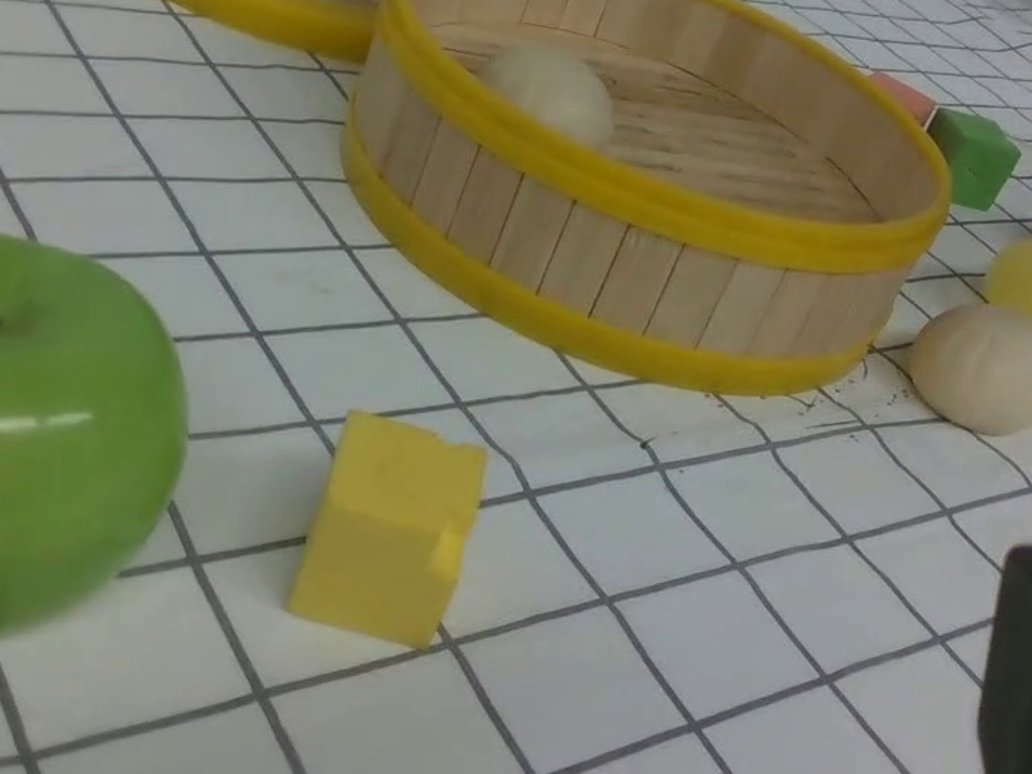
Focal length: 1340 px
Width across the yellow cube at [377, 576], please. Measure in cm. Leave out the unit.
3.3
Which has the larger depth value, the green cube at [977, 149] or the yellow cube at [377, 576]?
green cube
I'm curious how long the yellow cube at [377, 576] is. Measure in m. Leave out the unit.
0.048
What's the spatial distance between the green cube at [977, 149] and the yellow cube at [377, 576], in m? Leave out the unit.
0.437
